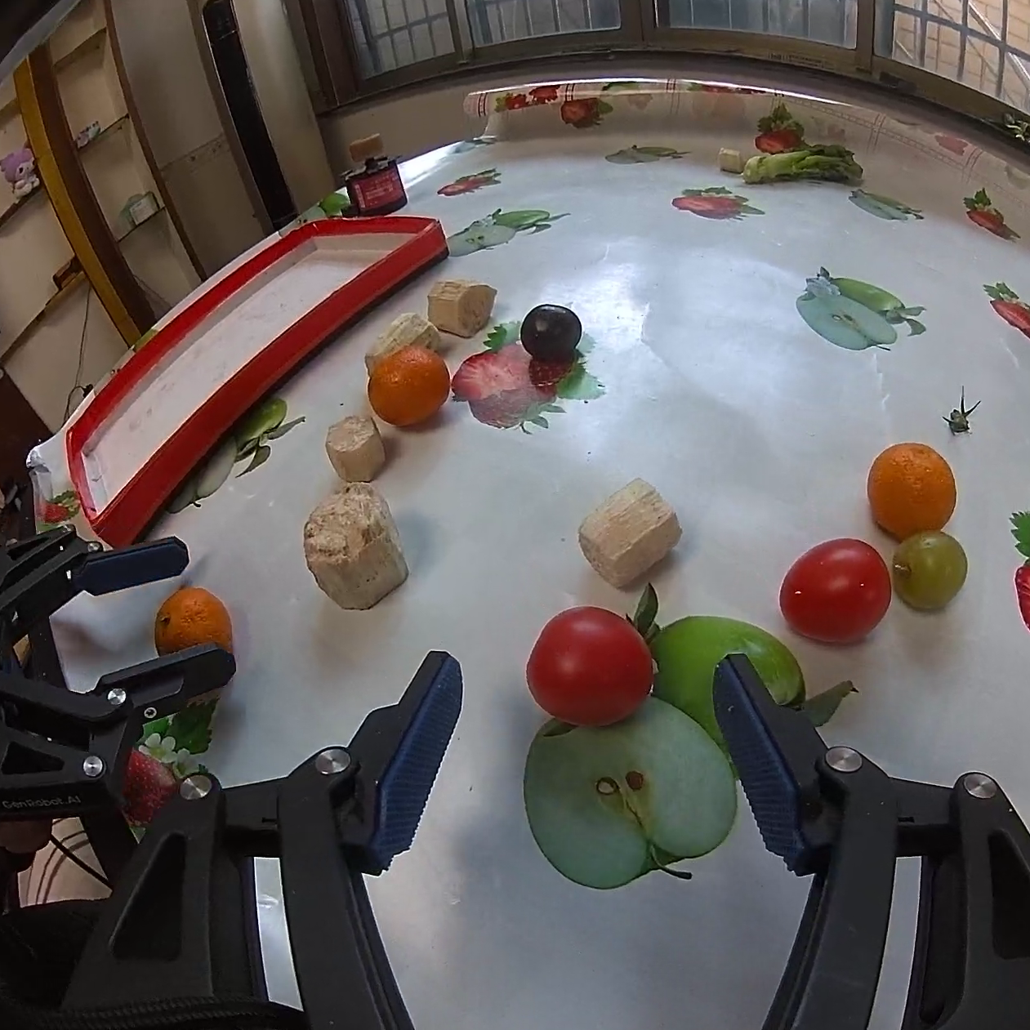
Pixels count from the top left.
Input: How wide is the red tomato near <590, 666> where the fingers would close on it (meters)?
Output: roughly 0.032 m
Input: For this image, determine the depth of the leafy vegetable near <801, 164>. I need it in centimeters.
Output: roughly 36.6 cm
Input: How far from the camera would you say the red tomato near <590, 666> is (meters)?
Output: roughly 0.121 m
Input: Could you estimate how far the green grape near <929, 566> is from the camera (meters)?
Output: roughly 0.131 m
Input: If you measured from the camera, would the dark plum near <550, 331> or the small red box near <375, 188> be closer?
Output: the dark plum
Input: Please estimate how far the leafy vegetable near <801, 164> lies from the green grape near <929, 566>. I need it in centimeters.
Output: roughly 45.5 cm
